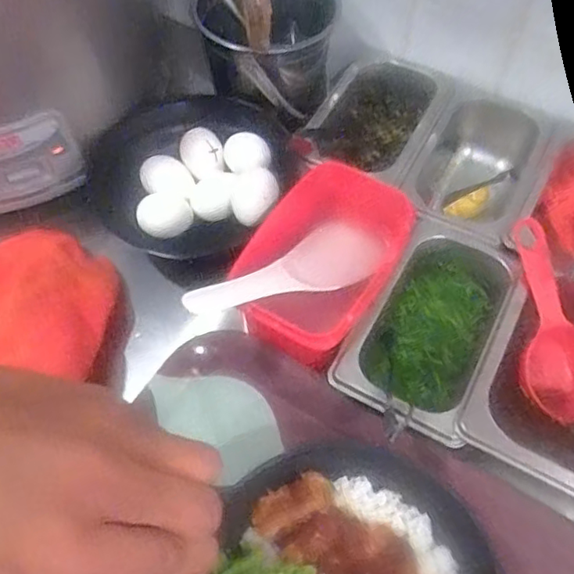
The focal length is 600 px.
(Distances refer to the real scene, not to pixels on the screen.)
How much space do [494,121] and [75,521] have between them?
538 millimetres

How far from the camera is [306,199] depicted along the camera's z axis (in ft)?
1.645

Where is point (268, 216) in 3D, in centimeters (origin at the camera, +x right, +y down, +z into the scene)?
(-1.5, -5.9, 50.3)

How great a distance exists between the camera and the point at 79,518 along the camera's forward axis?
0.611ft

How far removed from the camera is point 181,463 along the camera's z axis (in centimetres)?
21.6

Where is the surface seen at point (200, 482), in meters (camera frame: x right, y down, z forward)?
(-0.032, 0.071, 0.220)

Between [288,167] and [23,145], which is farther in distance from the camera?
[288,167]

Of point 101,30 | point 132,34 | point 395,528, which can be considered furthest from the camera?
point 132,34

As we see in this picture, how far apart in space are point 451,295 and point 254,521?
0.249m

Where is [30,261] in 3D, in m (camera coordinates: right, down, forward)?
(-0.224, -0.022, 0.525)

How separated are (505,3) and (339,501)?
46.4cm

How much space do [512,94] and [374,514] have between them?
1.405ft

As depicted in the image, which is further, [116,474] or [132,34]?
[132,34]

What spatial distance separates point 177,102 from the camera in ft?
1.846

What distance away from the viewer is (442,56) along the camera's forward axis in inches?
23.53

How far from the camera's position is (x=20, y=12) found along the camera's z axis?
44.5 cm

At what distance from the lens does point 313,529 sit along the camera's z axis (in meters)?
0.370

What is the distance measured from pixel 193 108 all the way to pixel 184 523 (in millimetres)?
439

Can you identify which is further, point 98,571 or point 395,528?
point 395,528

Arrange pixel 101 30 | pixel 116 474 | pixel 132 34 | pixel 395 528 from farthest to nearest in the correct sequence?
1. pixel 132 34
2. pixel 101 30
3. pixel 395 528
4. pixel 116 474

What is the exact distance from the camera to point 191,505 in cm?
21.7

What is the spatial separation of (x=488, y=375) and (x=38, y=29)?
439 millimetres

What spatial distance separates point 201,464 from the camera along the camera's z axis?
224mm
